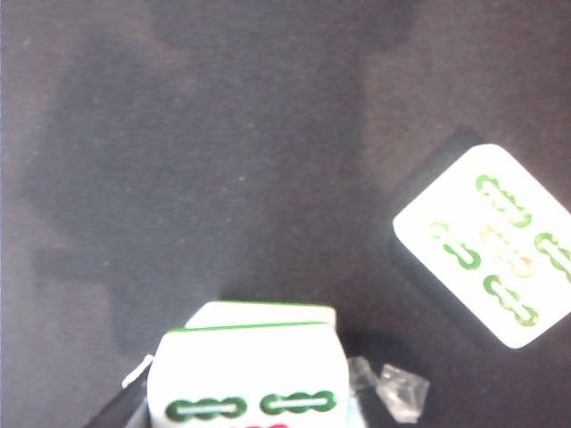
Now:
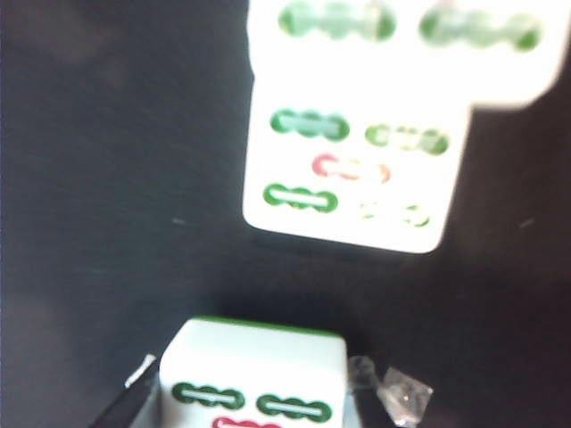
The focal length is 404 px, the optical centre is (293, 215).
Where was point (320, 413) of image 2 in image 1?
moved
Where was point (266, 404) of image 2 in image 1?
moved
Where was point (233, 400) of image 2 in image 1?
moved
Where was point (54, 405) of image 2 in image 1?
out of view
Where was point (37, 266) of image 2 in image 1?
out of view
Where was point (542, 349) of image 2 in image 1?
out of view
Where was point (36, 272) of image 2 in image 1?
out of view
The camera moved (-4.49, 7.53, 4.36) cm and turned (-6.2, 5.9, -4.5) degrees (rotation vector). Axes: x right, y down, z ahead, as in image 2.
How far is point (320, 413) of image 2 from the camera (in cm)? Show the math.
In image 1: it moved, so can't triangulate
Estimated depth ≈ 9.7 cm
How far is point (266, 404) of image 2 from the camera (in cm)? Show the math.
In image 1: it moved, so can't triangulate
Estimated depth ≈ 9.7 cm
